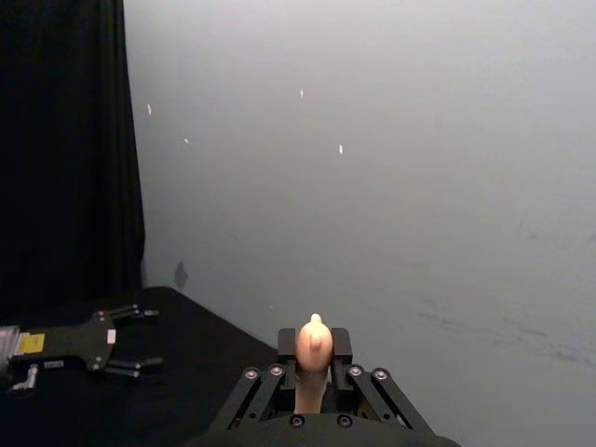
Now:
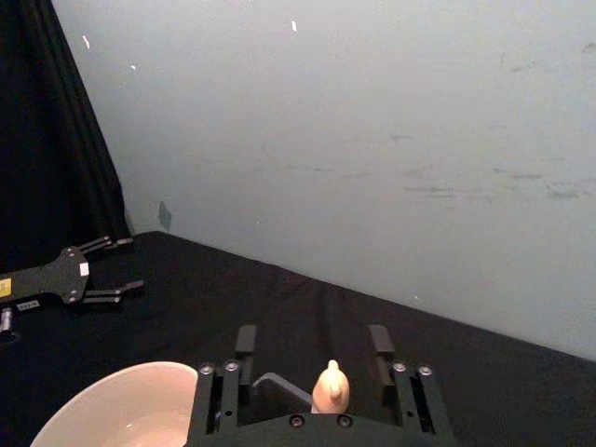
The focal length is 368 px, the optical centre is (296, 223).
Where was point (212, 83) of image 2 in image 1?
[256, 174]
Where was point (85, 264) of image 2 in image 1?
[112, 331]
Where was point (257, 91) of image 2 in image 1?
[296, 192]
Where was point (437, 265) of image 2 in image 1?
[439, 392]
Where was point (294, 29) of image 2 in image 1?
[340, 152]
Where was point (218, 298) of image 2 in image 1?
[221, 377]
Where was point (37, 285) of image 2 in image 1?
[67, 346]
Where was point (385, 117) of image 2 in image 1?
[409, 246]
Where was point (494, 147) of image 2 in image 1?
[505, 298]
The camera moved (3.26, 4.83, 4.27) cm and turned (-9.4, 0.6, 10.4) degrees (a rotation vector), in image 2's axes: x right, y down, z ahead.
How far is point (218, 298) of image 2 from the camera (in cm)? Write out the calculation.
Same point in image 1: (221, 377)
Lens distortion: small
With the camera's turn undone = (221, 377) rotated by (9.4, -0.6, -10.4) degrees = (243, 321)
Disparity in x = 243 - 218 = 25 px
Pixels from centre = 243 - 296 = -53 px
Depth = (focal length * move right - pixels from centre * move ahead) / disparity = (368 * 3.26 - (-53) * 4.27) / 25 = (1199.68 - (-226.31)) / 25 = 1425.99 / 25 = 57.0 cm
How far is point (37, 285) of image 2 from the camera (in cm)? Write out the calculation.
Same point in image 1: (67, 346)
Lens distortion: small
With the camera's turn undone = (67, 346) rotated by (9.4, -0.6, -10.4) degrees = (92, 320)
Disparity in x = 92 - 37 = 55 px
Pixels from centre = 92 - 296 = -204 px
Depth = (focal length * move right - pixels from centre * move ahead) / disparity = (368 * 3.26 - (-204) * 4.27) / 55 = (1199.68 - (-871.08)) / 55 = 2070.76 / 55 = 37.7 cm
